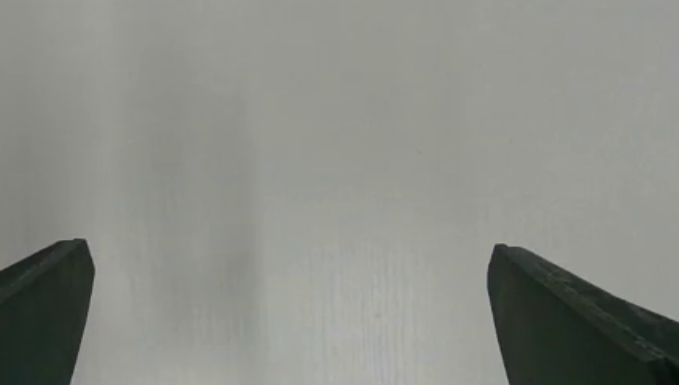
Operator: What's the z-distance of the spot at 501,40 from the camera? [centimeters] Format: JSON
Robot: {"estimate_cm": 35.8}
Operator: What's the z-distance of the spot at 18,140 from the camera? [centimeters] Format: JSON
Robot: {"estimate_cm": 26.9}
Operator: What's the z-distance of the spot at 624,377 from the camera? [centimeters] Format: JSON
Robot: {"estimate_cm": 9.2}
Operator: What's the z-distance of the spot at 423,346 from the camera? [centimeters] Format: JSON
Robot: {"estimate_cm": 32.5}
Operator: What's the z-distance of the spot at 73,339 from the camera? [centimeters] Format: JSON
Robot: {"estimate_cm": 13.7}
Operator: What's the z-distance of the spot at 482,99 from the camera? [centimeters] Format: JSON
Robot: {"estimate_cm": 35.0}
